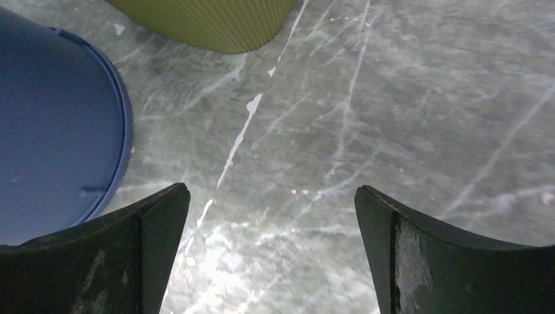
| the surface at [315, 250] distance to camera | 25.7 centimetres |
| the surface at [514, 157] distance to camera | 23.6 centimetres |
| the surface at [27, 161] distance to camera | 20.8 centimetres |
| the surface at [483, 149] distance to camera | 24.1 centimetres |
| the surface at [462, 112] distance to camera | 24.6 centimetres |
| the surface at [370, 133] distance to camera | 25.7 centimetres |
